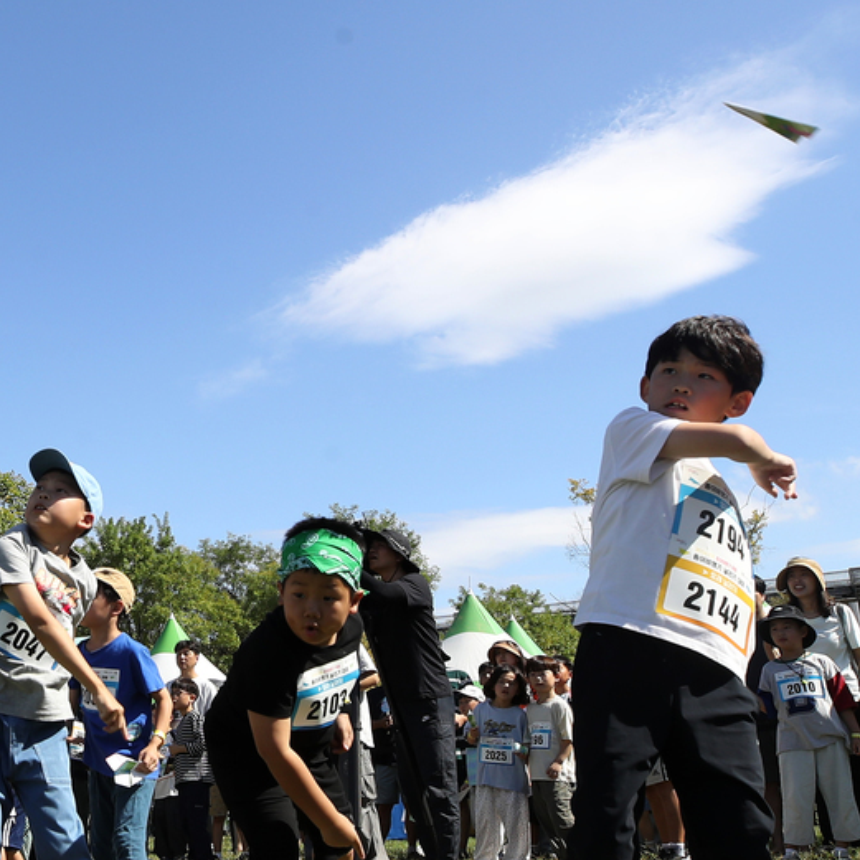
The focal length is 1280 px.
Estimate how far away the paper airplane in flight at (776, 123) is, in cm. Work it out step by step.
Opposite edges: (722, 103), (818, 129)
Actual size ≈ 28.9 cm
Size in pixels = sqrt((818 - 722)^2 + (129 - 103)^2) = 99 px
Distance = focal length * actual size / size in pixels = 1280 * 28.9 / 99 = 373.7 cm
